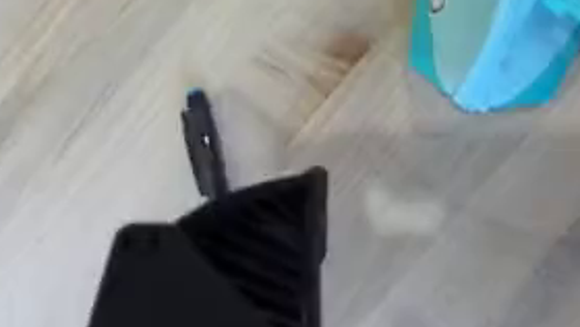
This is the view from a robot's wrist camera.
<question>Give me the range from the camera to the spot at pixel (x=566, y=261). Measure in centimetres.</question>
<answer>37.6</answer>
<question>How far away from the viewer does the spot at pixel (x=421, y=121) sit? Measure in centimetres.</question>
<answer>39.2</answer>
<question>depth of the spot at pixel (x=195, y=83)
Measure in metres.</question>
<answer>0.413</answer>
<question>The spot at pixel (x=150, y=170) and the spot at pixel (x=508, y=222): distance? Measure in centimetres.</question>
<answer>19.2</answer>
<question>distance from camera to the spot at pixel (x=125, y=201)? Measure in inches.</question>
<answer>16.4</answer>
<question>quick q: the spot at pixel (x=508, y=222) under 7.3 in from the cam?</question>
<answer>no</answer>
